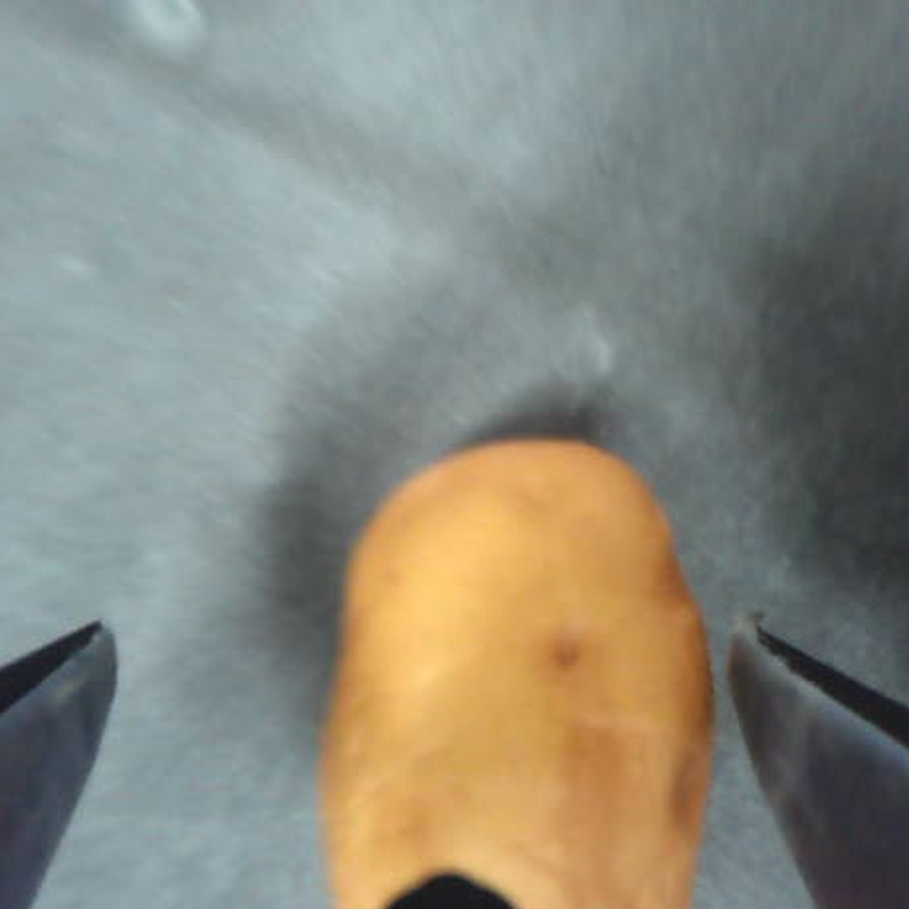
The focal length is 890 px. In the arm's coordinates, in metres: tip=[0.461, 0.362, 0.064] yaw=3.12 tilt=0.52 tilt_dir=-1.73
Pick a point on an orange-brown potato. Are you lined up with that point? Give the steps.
Orange-brown potato: at (521, 723)
Going straight down, the gripper lands at: (436, 644)
Gap right in the picture ~ 0.009 m
Gap up in the picture ~ -0.009 m
Picture right, in the arm's axes = (cos(yaw), sin(yaw)) = (cos(3.12), sin(3.12)) = (-1.000, 0.022)
Picture up, in the arm's axes = (-sin(yaw), cos(yaw)) = (-0.022, -1.000)
Move = gap right * picture right + gap up * picture up = 0.009 * (-1.000, 0.022) + (-0.009) * (-0.022, -1.000) = (-0.009, 0.009) m
Target = tip + move = (0.461, 0.362) + (-0.009, 0.009) = (0.452, 0.371) m
Length of the move = sqrt((-0.009)**2 + 0.009**2) = 0.013 m
Lined up (within 0.02 m)? 0.013 < 0.02, so yes
